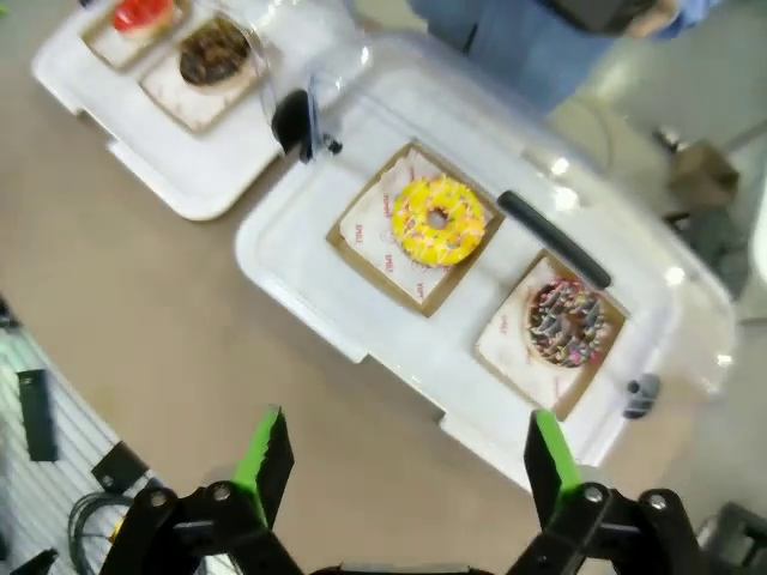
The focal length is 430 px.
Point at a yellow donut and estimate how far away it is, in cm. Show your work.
Location: (433, 246)
Opposite edges: (405, 188), (470, 252)
Apparent size = √((470 - 405)² + (252 - 188)²) = 91 px
True size ≈ 9.2 cm
Depth = focal length · true size / apparent size = 430 · 9.2 / 91 = 43.5 cm
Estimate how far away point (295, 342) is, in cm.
43.5
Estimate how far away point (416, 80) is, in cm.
46.9
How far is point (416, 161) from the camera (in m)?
0.448
